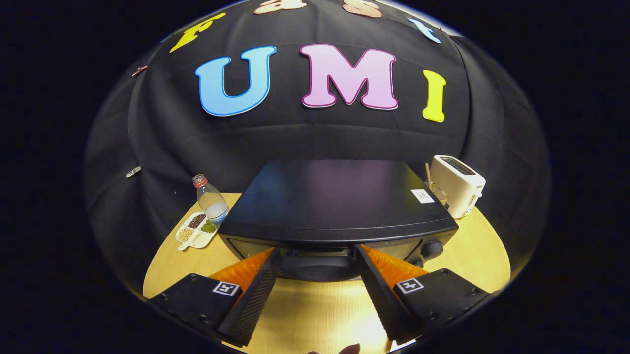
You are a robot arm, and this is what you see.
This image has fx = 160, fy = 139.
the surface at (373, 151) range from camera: 23.5 inches
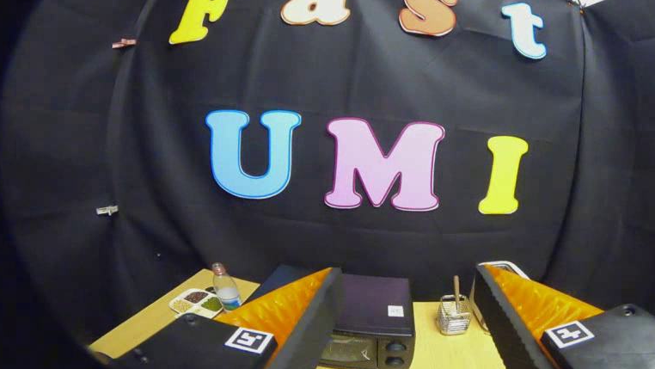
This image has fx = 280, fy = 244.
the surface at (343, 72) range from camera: 31.1 inches
